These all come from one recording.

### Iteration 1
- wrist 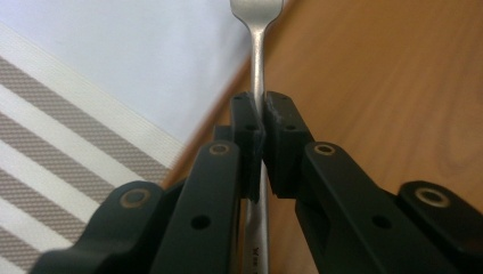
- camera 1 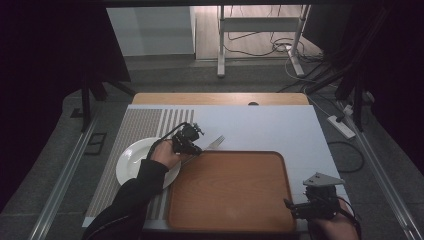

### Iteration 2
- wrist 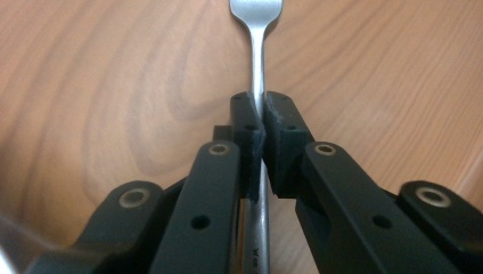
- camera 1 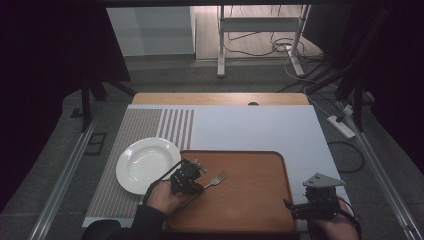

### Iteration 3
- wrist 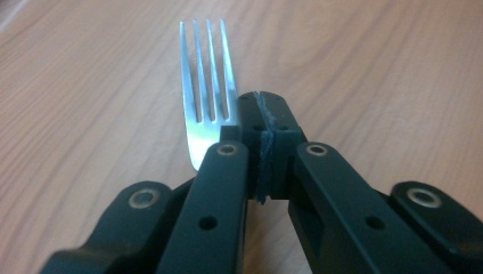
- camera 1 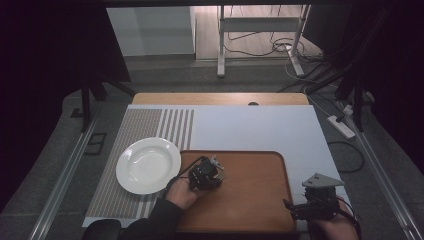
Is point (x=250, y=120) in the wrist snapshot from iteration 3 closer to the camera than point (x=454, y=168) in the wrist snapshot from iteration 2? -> Yes
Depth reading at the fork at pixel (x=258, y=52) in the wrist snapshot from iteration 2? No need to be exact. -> About 4 in
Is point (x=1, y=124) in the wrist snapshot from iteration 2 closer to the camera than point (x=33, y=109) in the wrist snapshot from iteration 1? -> Yes
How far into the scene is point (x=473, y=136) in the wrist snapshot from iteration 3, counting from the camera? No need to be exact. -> About 5 in
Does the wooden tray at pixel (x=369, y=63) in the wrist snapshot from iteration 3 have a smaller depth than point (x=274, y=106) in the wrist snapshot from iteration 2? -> No
